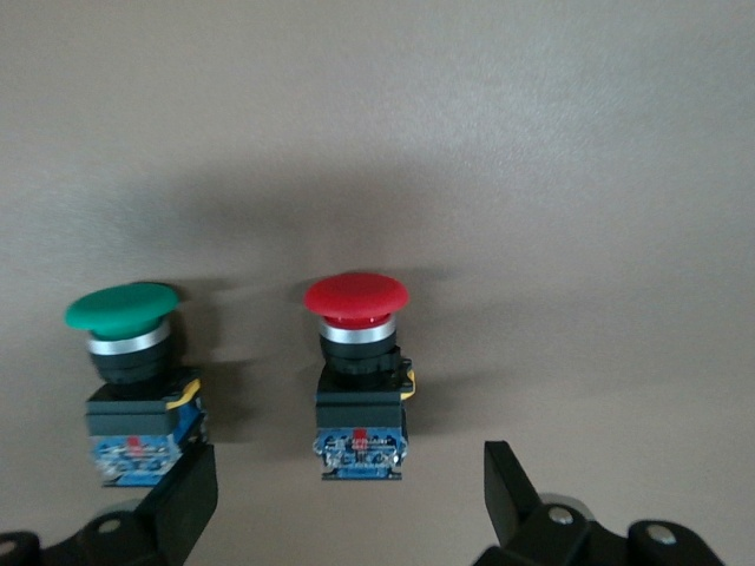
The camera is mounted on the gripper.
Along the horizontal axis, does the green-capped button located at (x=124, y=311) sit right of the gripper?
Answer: No
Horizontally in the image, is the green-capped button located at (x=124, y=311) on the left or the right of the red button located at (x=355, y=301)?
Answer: left
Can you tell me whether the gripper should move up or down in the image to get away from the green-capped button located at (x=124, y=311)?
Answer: down
